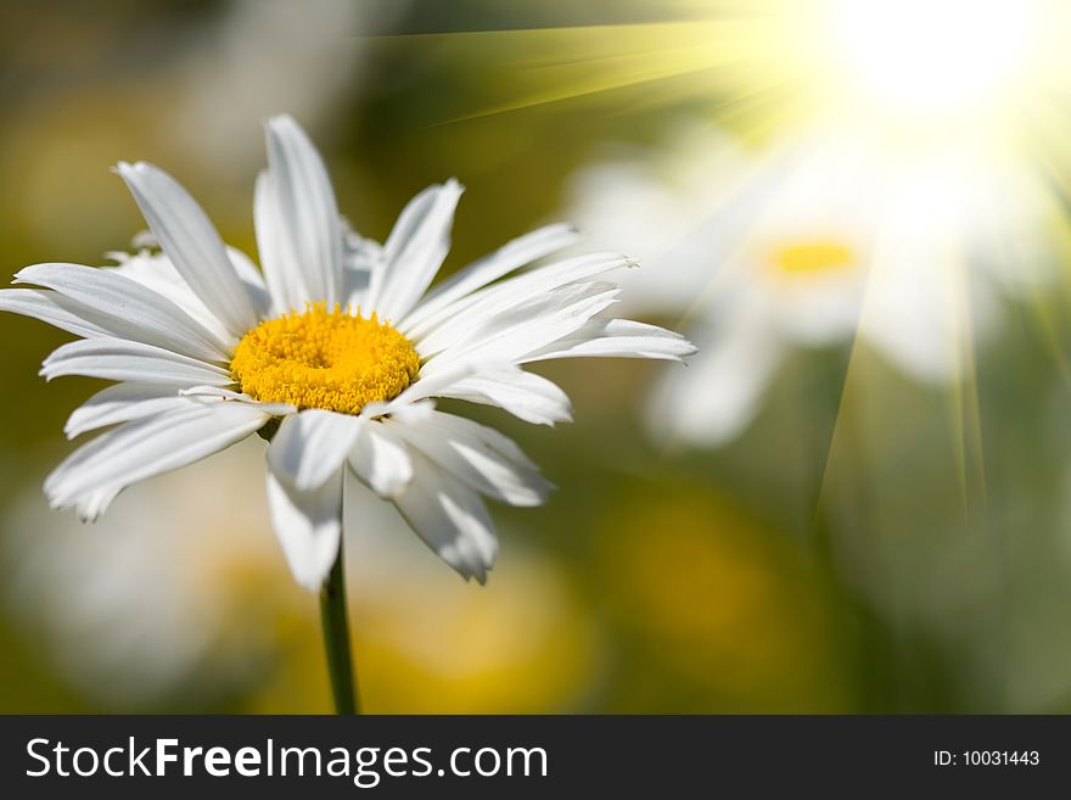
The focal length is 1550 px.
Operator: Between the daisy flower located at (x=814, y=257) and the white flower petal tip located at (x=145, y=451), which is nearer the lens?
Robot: The white flower petal tip, it seems.
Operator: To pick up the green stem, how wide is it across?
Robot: About 0.2 cm across.
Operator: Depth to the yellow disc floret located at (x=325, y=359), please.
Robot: It's about 14.3 cm away.
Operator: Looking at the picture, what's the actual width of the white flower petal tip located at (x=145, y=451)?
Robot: About 0.8 cm.
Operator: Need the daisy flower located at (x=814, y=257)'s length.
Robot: 7.0 cm.
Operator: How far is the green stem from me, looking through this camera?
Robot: Estimated at 13.1 cm.
